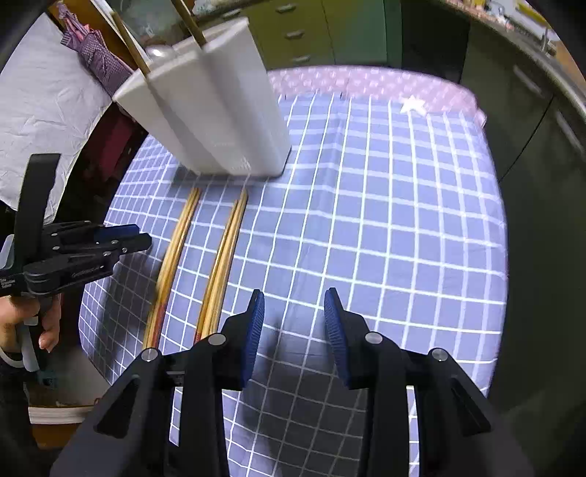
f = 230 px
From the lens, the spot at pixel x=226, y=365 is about 0.066 m away.
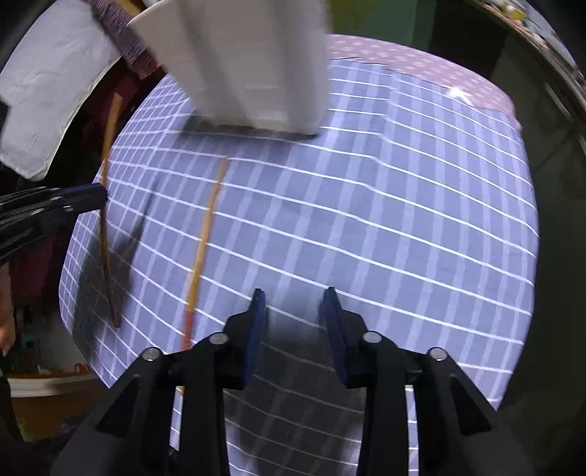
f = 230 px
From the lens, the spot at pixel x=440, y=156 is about 0.164 m away.
